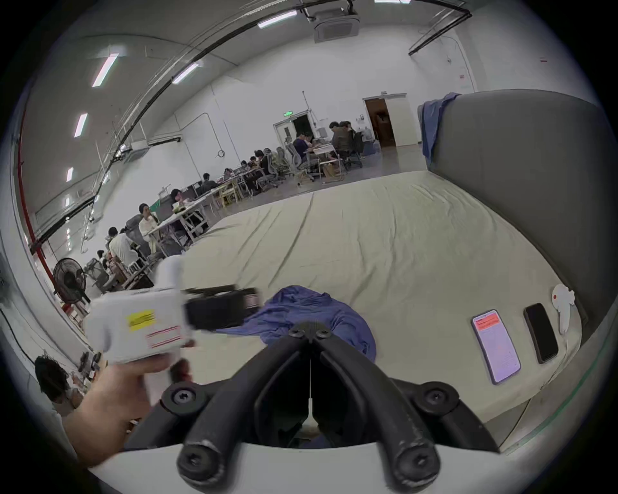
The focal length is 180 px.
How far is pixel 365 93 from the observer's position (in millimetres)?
4896

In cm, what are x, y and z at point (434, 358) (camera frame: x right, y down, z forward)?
(24.6, 22.0, 26.1)

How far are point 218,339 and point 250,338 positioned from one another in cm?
12.1

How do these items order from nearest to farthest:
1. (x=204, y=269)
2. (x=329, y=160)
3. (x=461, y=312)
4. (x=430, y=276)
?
1. (x=461, y=312)
2. (x=430, y=276)
3. (x=204, y=269)
4. (x=329, y=160)

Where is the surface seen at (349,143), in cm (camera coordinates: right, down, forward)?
(93.6, -240.0, 374.5)

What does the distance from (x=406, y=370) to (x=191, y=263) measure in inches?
48.34

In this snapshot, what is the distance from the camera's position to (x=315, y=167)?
167.50 inches

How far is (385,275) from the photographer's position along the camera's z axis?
1.612 feet

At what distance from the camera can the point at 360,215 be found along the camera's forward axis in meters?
0.840

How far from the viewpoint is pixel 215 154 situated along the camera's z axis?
7007 mm

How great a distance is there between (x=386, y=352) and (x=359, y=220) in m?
0.594

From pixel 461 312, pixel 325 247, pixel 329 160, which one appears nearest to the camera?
pixel 461 312

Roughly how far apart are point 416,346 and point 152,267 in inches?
137.72

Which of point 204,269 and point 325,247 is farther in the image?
point 204,269

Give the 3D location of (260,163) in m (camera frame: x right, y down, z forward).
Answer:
(-1.339, -2.315, 4.619)

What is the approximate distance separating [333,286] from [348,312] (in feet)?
0.434

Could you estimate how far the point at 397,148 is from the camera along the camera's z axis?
5.643 metres

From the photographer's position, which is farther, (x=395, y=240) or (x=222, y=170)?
(x=222, y=170)

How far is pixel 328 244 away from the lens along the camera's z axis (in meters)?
0.719

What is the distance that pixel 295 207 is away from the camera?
4.022 ft

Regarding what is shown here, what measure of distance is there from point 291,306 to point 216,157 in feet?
29.305

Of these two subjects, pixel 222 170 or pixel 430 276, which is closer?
pixel 430 276

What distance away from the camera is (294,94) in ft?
17.402
